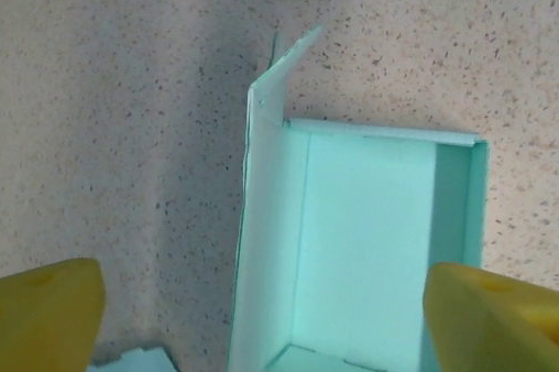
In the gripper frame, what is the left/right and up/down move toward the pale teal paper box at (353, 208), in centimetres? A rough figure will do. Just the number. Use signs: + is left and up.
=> (-6, -10)
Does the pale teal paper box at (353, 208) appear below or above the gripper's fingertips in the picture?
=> above
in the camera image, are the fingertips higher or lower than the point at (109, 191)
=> lower
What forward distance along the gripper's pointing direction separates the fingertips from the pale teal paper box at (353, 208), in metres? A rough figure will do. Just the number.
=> 0.15
